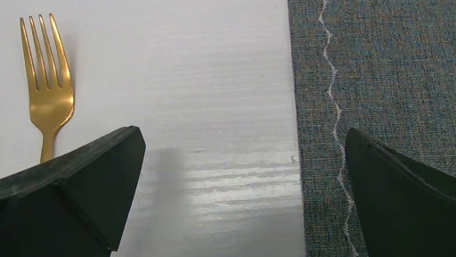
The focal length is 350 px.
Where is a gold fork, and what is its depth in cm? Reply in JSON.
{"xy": [52, 104], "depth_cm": 19.5}
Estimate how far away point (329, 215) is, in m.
0.174
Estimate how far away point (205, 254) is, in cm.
17.0
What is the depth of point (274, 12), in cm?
21.3
